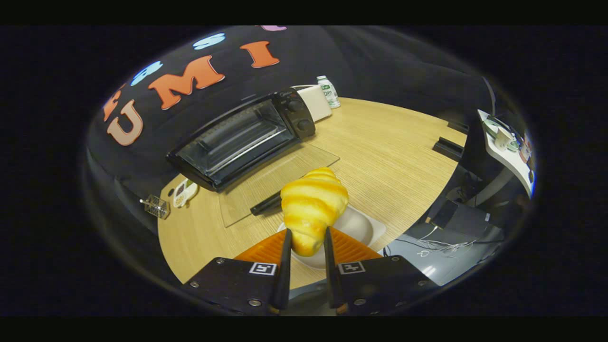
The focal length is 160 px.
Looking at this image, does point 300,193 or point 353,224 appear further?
point 353,224

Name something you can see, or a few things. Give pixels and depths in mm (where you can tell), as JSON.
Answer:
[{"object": "wooden table", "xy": [389, 152], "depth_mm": 317}, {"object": "toaster oven", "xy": [242, 137]}, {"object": "white plate", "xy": [361, 228], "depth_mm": 210}, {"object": "croissant", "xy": [313, 209], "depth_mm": 137}]

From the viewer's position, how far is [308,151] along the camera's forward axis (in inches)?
15.66

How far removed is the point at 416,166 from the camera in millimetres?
265

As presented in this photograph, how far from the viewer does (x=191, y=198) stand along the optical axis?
0.428m

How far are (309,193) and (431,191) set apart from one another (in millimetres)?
229

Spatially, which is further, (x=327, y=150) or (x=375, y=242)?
(x=327, y=150)

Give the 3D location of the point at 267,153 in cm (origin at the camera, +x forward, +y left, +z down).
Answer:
(39.9, 10.6, -7.2)

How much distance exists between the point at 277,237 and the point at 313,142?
34.6 centimetres

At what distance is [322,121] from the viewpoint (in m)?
0.504

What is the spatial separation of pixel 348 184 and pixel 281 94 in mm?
274

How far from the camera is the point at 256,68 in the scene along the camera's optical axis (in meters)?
0.571

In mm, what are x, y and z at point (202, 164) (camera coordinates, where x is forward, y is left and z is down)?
(374, 303, -42)

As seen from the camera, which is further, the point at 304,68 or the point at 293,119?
the point at 304,68

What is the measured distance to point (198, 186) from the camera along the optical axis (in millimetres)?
462

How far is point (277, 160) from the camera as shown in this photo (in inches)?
16.02

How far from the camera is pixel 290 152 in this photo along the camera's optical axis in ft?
1.362

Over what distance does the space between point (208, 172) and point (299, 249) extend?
0.361 meters
